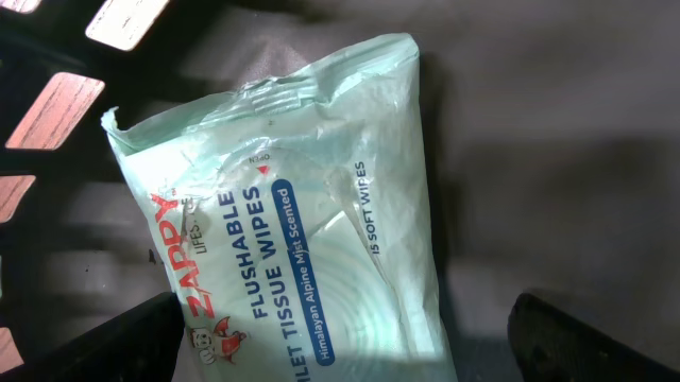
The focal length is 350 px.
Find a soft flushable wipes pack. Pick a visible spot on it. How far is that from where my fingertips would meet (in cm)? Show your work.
Where the fingertips would meet: pixel (338, 313), depth ≈ 9.5 cm
Soft flushable wipes pack: pixel (274, 169), depth ≈ 7.7 cm
Forward = object depth - fingertip depth = 7.7 - 9.5 = -1.8 cm
Right of the fingertips ≈ -1.4 cm
Down from the fingertips ≈ -3.9 cm
Distance = √(forward² + right² + down²) = √((-1.8)² + (-1.4)² + (-3.9)²) = 4.5 cm
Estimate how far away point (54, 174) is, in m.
0.10
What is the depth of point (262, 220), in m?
0.08
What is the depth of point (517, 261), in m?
0.10
